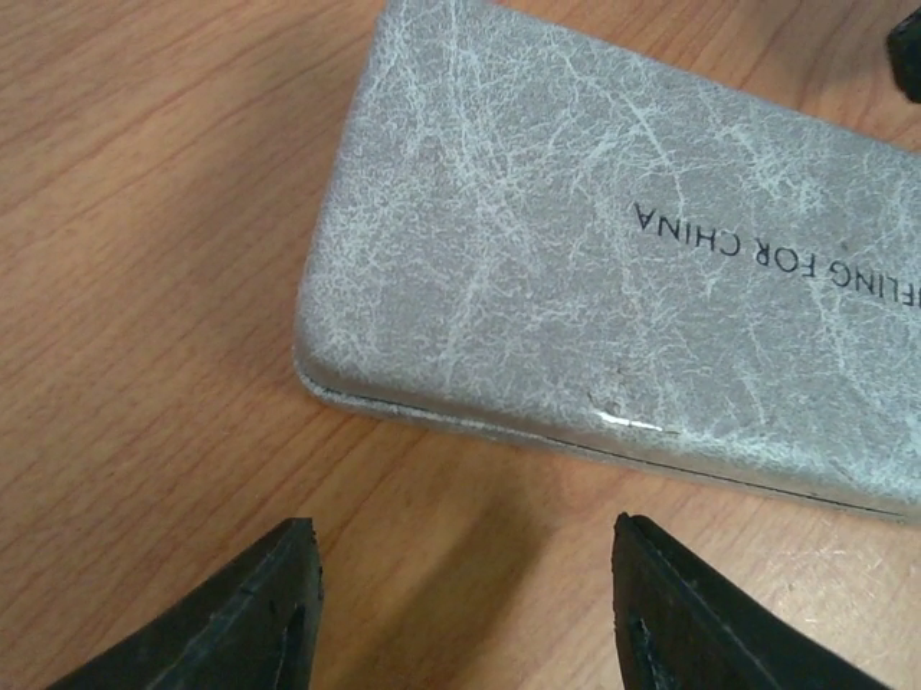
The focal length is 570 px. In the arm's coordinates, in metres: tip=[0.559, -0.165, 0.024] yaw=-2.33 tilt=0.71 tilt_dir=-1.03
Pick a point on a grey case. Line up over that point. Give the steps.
Grey case: pixel (586, 250)
Where the gripper would land: (452, 547)
Error right in the picture ≈ 0.012 m
Error up in the picture ≈ 0.045 m
Picture right, in the arm's axes = (cos(yaw), sin(yaw)) = (cos(-2.33), sin(-2.33)) = (-0.688, -0.725)
Picture up, in the arm's axes = (-sin(yaw), cos(yaw)) = (0.725, -0.688)
Move = error right × picture right + error up × picture up = 0.012 × (-0.688, -0.725) + 0.045 × (0.725, -0.688) = (0.024, -0.040) m
Target = tip + move = (0.559, -0.165) + (0.024, -0.040) = (0.583, -0.205) m
Distance to move = √(0.024² + (-0.040)²) = 0.047 m
Lined up already (within 0.02 m)? 0.047 ≥ 0.02, so no
